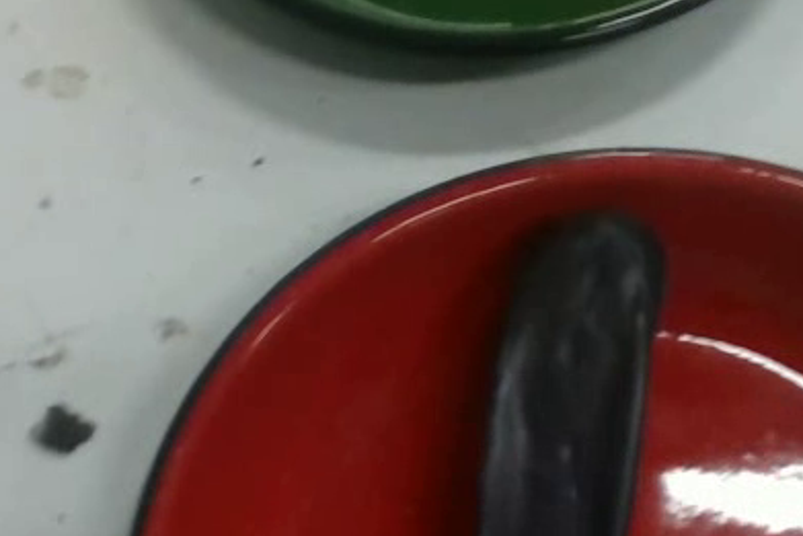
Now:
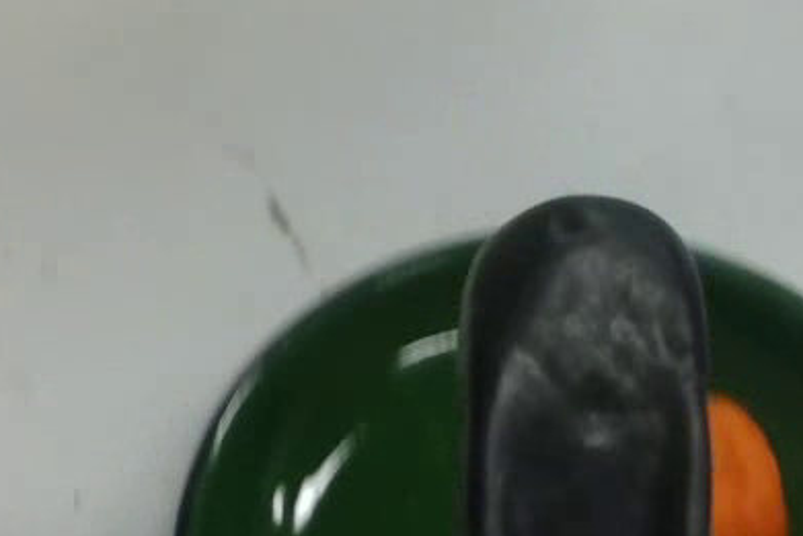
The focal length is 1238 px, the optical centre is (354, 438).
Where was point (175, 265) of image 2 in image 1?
out of view
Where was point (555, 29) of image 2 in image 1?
out of view
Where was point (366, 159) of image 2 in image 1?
out of view
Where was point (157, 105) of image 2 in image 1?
out of view
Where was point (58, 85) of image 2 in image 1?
out of view
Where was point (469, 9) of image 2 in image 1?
out of view
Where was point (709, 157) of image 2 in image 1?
out of view
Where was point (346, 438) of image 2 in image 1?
out of view
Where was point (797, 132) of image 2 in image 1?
out of view
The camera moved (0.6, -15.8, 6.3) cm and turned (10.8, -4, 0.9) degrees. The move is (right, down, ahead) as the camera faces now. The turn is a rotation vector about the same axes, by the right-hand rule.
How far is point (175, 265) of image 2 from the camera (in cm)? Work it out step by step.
Same point in image 1: out of view, so can't triangulate
Estimated depth ≈ 46.9 cm
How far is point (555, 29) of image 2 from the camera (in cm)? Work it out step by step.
Same point in image 1: out of view, so can't triangulate
Estimated depth ≈ 51.8 cm
